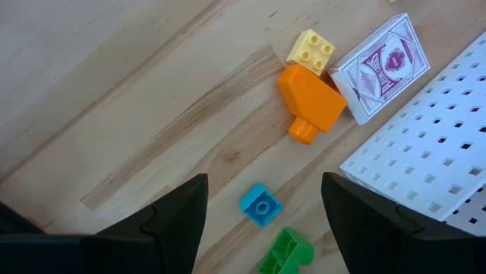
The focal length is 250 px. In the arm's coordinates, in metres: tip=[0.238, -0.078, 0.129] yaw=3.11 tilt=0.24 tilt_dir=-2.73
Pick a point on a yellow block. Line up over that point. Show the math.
Yellow block: at (310, 49)
Where the gripper would land: (224, 124)
Error right in the image ~ 0.079 m
Error up in the image ~ 0.071 m
Image right, in the arm's axes = (cos(yaw), sin(yaw)) = (cos(3.11), sin(3.11)) = (-1.000, 0.032)
Image up, in the arm's axes = (-sin(yaw), cos(yaw)) = (-0.032, -1.000)
Move = error right * image right + error up * image up = 0.079 * (-1.000, 0.032) + 0.071 * (-0.032, -1.000) = (-0.081, -0.068) m
Target = tip + move = (0.238, -0.078) + (-0.081, -0.068) = (0.157, -0.146) m
Distance to move = sqrt((-0.081)**2 + (-0.068)**2) = 0.106 m
Already lined up (within 0.02 m)? 0.106 >= 0.02, so no
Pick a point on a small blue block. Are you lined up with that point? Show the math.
Small blue block: at (260, 205)
Where the gripper would land: (224, 124)
Error right in the image ~ 0.032 m
Error up in the image ~ -0.082 m
Image right, in the arm's axes = (cos(yaw), sin(yaw)) = (cos(3.11), sin(3.11)) = (-1.000, 0.032)
Image up, in the arm's axes = (-sin(yaw), cos(yaw)) = (-0.032, -1.000)
Move = error right * image right + error up * image up = 0.032 * (-1.000, 0.032) + (-0.082) * (-0.032, -1.000) = (-0.029, 0.083) m
Target = tip + move = (0.238, -0.078) + (-0.029, 0.083) = (0.209, 0.005) m
Distance to move = sqrt((-0.029)**2 + 0.083**2) = 0.088 m
Lined up (within 0.02 m)? 0.088 >= 0.02, so no
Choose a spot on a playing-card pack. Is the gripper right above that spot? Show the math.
Playing-card pack: at (380, 65)
Where the gripper would land: (224, 124)
Error right in the image ~ 0.155 m
Error up in the image ~ 0.057 m
Image right, in the arm's axes = (cos(yaw), sin(yaw)) = (cos(3.11), sin(3.11)) = (-1.000, 0.032)
Image up, in the arm's axes = (-sin(yaw), cos(yaw)) = (-0.032, -1.000)
Move = error right * image right + error up * image up = 0.155 * (-1.000, 0.032) + 0.057 * (-0.032, -1.000) = (-0.157, -0.052) m
Target = tip + move = (0.238, -0.078) + (-0.157, -0.052) = (0.081, -0.130) m
Distance to move = sqrt((-0.157)**2 + (-0.052)**2) = 0.165 m
Lined up (within 0.02 m)? 0.165 >= 0.02, so no
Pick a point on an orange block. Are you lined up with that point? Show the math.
Orange block: at (311, 103)
Where the gripper would land: (224, 124)
Error right in the image ~ 0.076 m
Error up in the image ~ 0.022 m
Image right, in the arm's axes = (cos(yaw), sin(yaw)) = (cos(3.11), sin(3.11)) = (-1.000, 0.032)
Image up, in the arm's axes = (-sin(yaw), cos(yaw)) = (-0.032, -1.000)
Move = error right * image right + error up * image up = 0.076 * (-1.000, 0.032) + 0.022 * (-0.032, -1.000) = (-0.077, -0.020) m
Target = tip + move = (0.238, -0.078) + (-0.077, -0.020) = (0.161, -0.098) m
Distance to move = sqrt((-0.077)**2 + (-0.020)**2) = 0.080 m
Lined up (within 0.02 m)? 0.080 >= 0.02, so no
